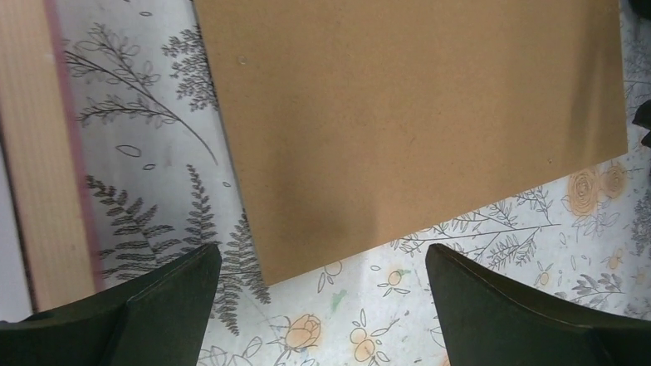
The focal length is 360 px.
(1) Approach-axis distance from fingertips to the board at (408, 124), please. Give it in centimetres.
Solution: 7.5 centimetres
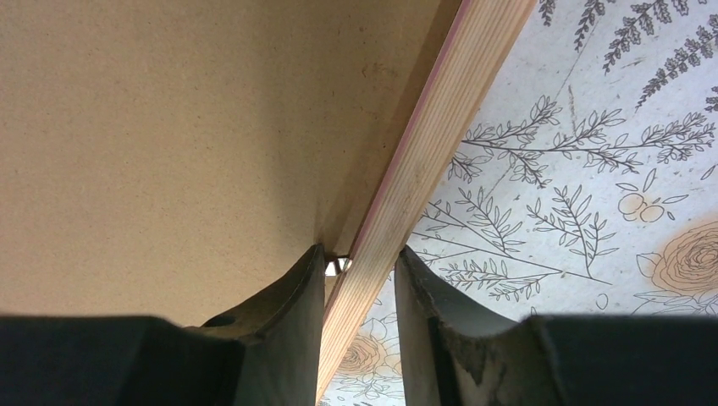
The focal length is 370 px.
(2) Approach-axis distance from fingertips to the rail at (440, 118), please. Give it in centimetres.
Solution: 1.2 centimetres
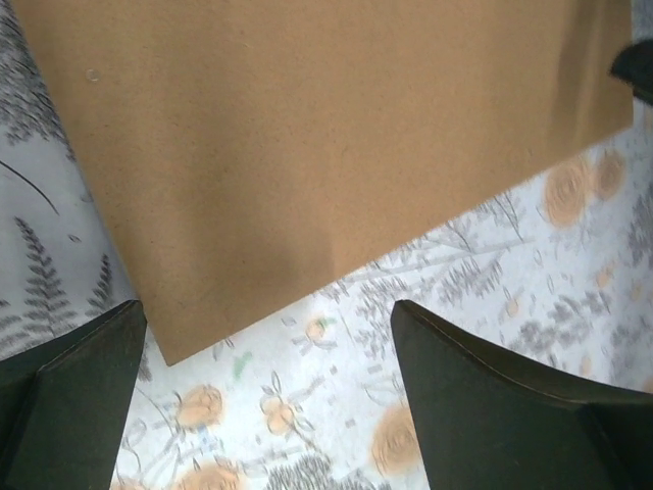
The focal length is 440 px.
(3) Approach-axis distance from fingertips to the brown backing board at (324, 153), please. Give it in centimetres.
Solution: 6.1 centimetres
